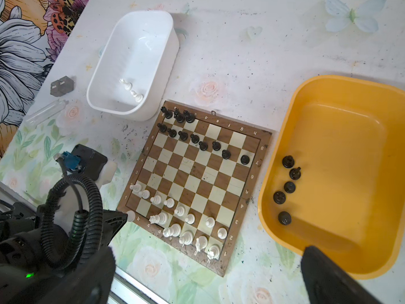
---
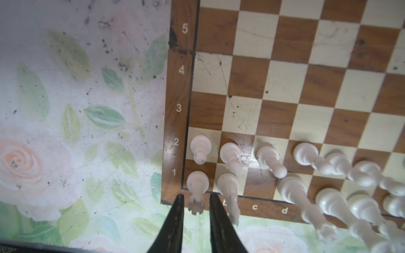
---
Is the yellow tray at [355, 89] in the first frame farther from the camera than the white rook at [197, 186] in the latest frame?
Yes.
